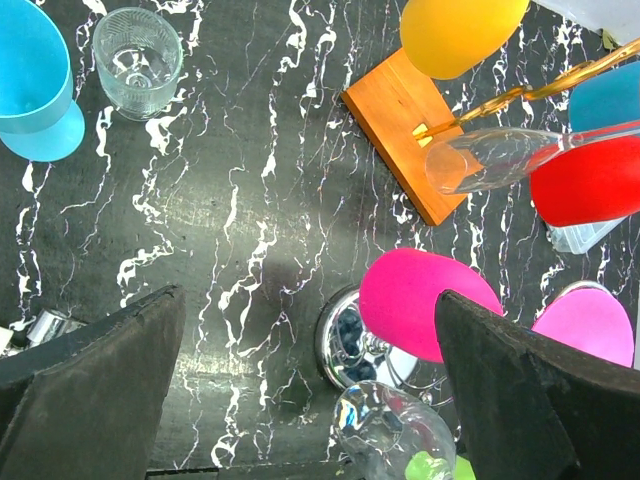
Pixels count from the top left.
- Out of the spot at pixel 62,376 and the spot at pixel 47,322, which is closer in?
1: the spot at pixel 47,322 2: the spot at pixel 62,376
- 2
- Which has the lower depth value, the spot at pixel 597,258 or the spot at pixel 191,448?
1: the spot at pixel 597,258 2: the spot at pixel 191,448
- 2
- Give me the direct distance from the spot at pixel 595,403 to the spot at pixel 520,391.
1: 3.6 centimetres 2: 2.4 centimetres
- 2
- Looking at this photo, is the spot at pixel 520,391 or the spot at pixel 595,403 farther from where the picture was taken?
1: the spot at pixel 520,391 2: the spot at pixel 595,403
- 1
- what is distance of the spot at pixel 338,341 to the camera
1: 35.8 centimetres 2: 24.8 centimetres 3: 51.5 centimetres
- 3
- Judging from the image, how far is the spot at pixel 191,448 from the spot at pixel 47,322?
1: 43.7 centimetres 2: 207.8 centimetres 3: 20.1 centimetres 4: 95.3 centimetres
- 3
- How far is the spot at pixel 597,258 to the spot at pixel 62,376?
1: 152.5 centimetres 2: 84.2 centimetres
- 2
